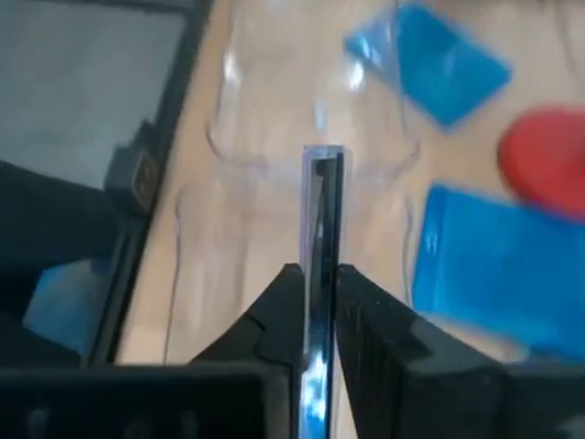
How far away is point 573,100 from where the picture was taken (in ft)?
1.537

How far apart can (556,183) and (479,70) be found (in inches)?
6.72

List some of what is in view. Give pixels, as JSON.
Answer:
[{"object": "thin jewel case", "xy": [319, 209]}]

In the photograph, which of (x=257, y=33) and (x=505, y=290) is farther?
(x=257, y=33)

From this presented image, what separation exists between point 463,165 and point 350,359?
386 millimetres

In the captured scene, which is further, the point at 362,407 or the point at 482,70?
the point at 482,70

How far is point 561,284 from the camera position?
35.6 centimetres

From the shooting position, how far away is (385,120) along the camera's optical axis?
447 mm

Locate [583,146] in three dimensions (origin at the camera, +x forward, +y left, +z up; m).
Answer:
(0.418, -0.308, 0.077)

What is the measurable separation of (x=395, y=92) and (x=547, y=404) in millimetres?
471

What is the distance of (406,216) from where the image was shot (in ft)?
1.302

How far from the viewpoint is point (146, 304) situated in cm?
34.9

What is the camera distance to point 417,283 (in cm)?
36.3

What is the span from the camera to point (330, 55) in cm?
48.4

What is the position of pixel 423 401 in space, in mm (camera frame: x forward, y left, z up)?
(56, -19, -26)

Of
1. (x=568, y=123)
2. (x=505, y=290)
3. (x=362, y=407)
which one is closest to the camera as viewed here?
(x=362, y=407)

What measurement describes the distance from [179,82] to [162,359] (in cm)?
30.8

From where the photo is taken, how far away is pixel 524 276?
14.11 inches
